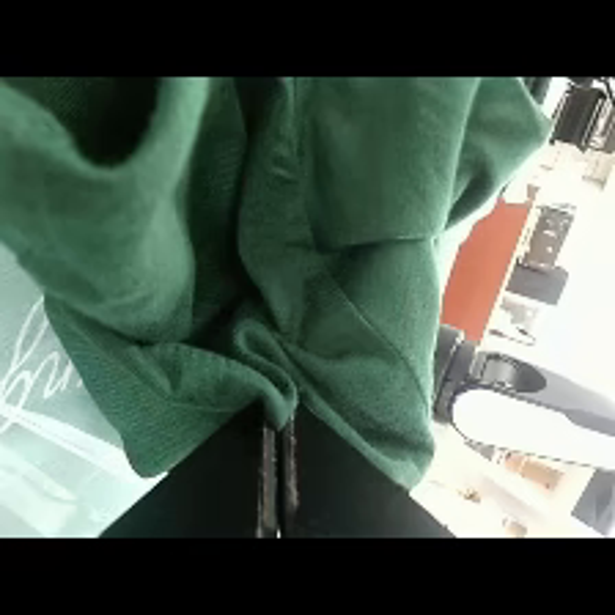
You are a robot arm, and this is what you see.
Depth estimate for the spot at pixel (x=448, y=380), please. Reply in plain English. Estimated at 60.0 cm.
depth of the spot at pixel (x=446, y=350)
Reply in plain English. 59.7 cm or so.
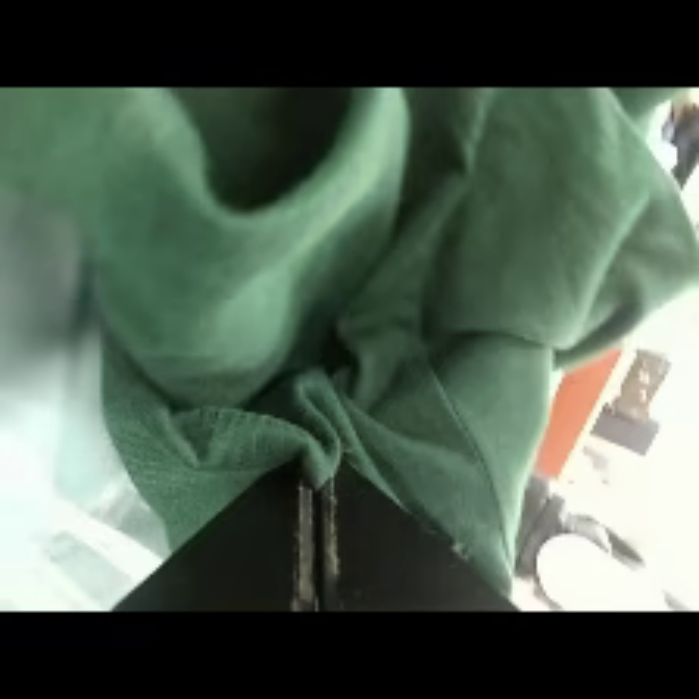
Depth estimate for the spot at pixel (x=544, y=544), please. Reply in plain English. Estimated at 59.4 cm.
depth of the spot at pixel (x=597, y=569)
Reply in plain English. 58.2 cm or so.
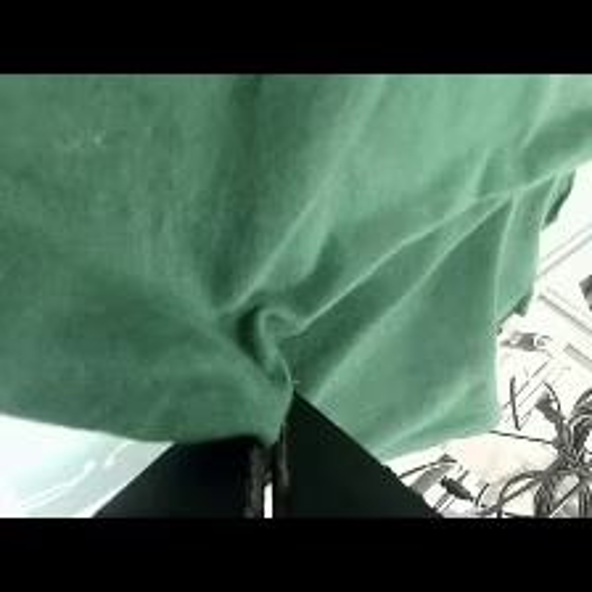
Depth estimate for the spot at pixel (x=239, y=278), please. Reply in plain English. Estimated at 13.4 cm.
